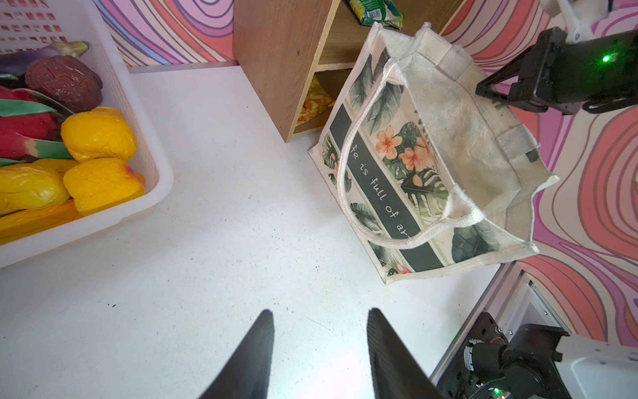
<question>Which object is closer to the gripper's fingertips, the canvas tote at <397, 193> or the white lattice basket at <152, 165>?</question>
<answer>the canvas tote</answer>
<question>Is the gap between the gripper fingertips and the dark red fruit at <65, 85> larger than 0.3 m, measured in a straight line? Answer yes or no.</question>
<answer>yes</answer>
